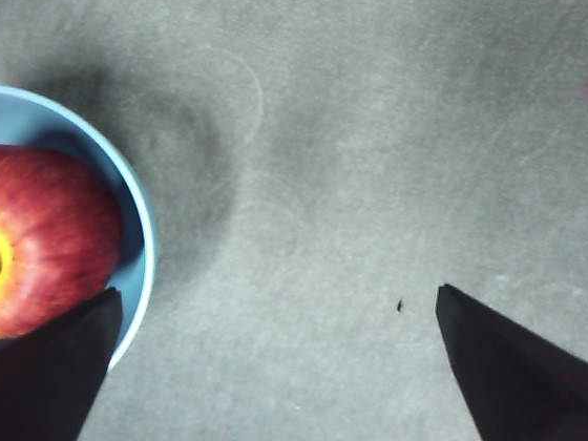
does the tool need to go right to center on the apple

No.

